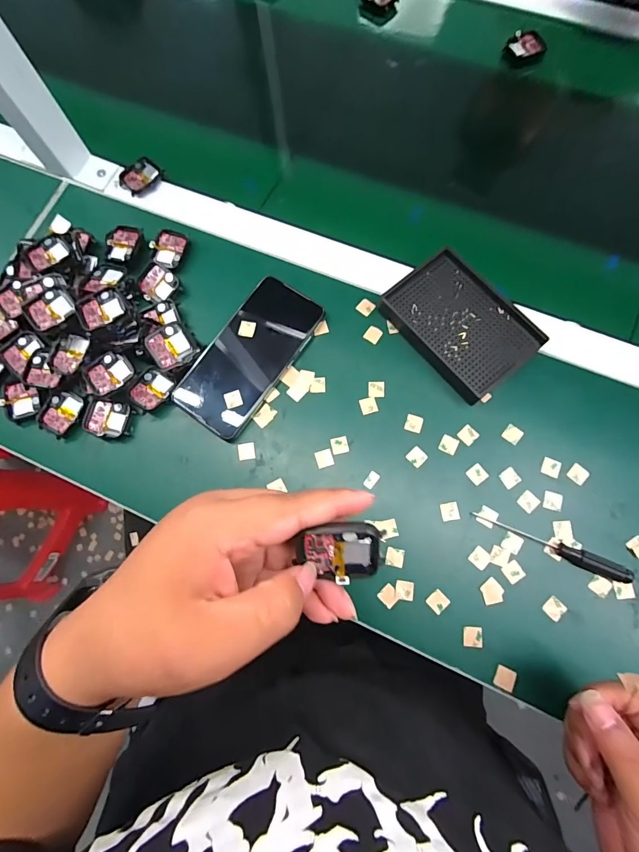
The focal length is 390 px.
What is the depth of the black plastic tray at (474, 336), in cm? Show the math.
Edge pixels: (413, 270), (512, 373)
Physical size across the view: about 14.0 cm
Apparent size = sqrt((512 - 413)^2 + (373 - 270)^2) = 143 px
Depth = focal length * physical size / apparent size = 390 * 14.0 / 143 = 38.2 cm
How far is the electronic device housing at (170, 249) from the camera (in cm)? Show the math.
Edge pixels: (176, 232), (161, 265)
Physical size across the view: about 3.9 cm
Apparent size = sqrt((176 - 161)^2 + (265 - 232)^2) = 36 px
Depth = focal length * physical size / apparent size = 390 * 3.9 / 36 = 42.2 cm
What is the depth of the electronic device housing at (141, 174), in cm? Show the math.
Edge pixels: (154, 162), (126, 190)
Physical size across the view: about 4.5 cm
Apparent size = sqrt((154 - 126)^2 + (190 - 162)^2) = 40 px
Depth = focal length * physical size / apparent size = 390 * 4.5 / 40 = 43.9 cm
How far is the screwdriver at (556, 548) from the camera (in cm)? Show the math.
Edge pixels: (470, 514), (633, 579)
Physical size across the view: about 15.1 cm
Apparent size = sqrt((633 - 470)^2 + (579 - 514)^2) = 175 px
Depth = focal length * physical size / apparent size = 390 * 15.1 / 175 = 33.7 cm
